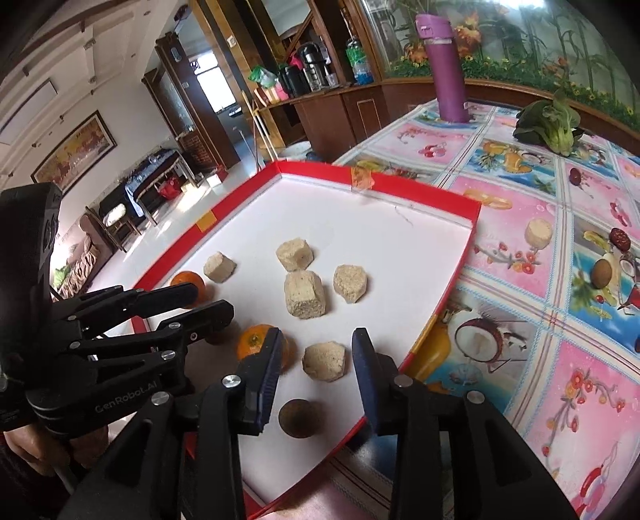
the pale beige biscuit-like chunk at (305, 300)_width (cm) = 2.5
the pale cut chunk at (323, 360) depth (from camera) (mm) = 133
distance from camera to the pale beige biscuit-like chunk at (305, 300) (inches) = 5.9
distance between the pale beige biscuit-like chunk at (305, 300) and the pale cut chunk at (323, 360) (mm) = 38
